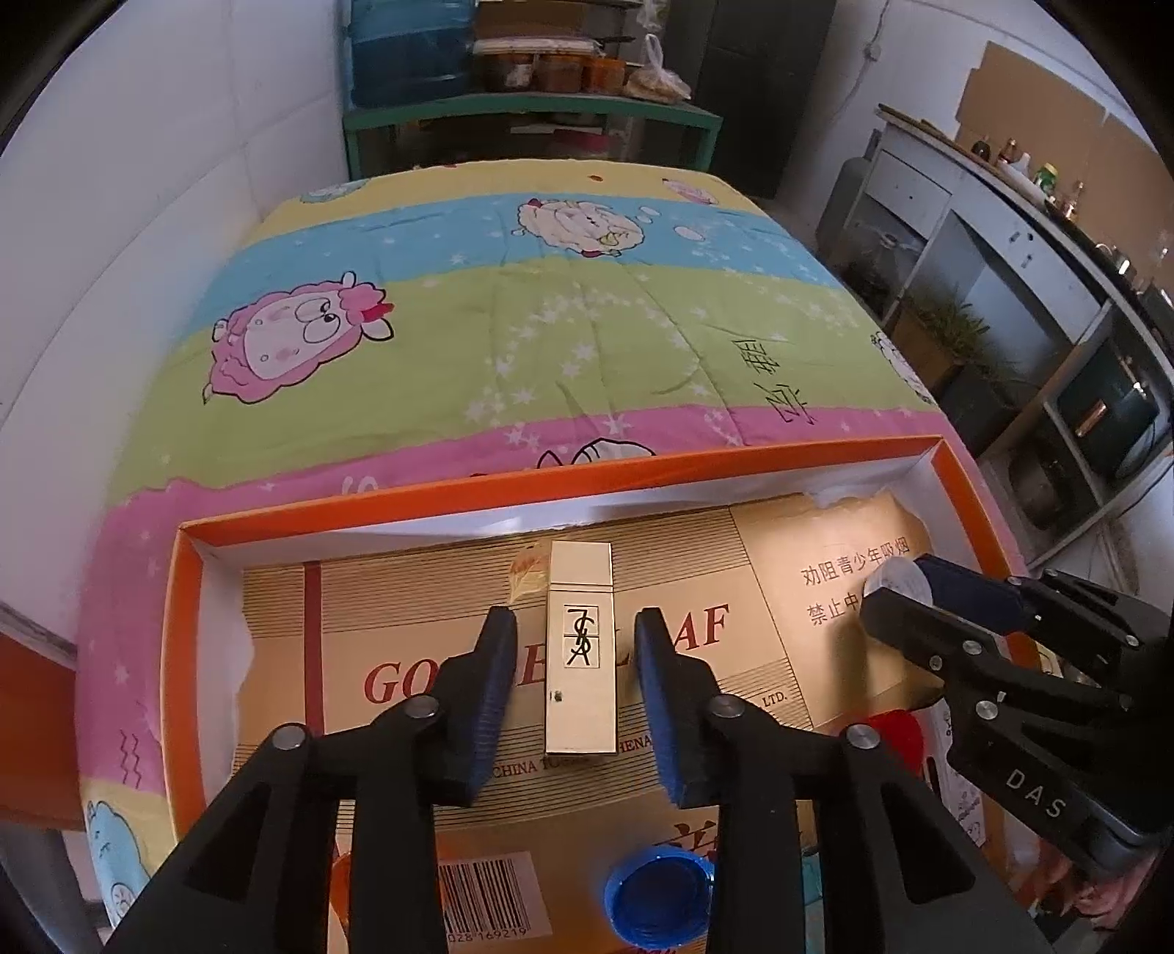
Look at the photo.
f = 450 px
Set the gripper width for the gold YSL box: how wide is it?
Something like 1.7cm.
